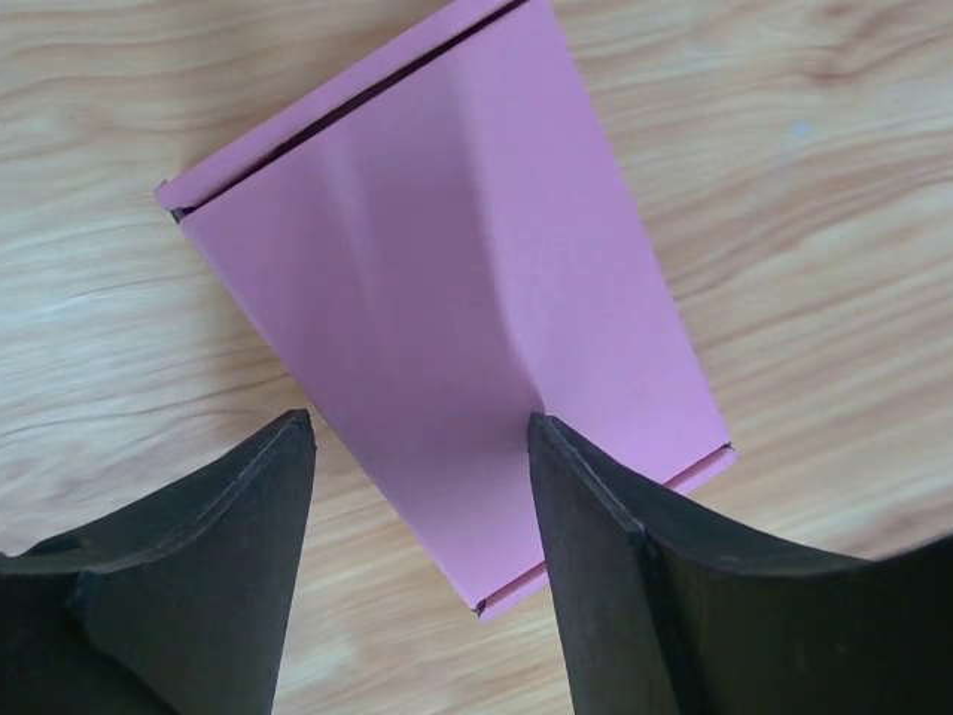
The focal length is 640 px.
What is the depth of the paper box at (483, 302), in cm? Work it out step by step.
True size ≈ 8.1 cm
Edge pixels: (316, 408), (635, 207)
Size in pixels = √((635 − 316)² + (408 − 207)²) = 377 px
Depth = focal length × true size / size in pixels = 640 × 8.1 / 377 = 13.8 cm
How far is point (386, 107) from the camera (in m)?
0.12
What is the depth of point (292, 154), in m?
0.12
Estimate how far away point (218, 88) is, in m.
0.13
